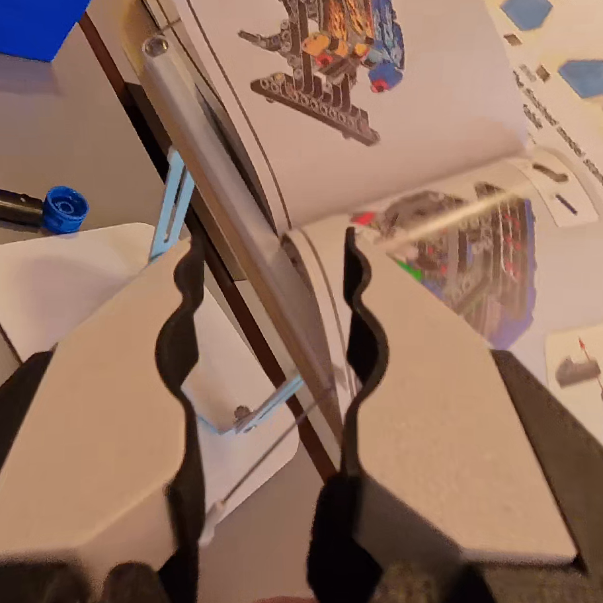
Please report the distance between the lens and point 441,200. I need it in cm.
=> 21.0 cm, roughly.
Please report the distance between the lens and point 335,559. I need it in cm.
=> 35.3 cm, roughly.
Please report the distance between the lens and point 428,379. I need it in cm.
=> 8.8 cm, roughly.
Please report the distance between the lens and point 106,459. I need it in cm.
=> 7.2 cm, roughly.
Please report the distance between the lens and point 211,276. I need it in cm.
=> 46.5 cm, roughly.
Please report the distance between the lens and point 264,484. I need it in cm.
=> 38.0 cm, roughly.
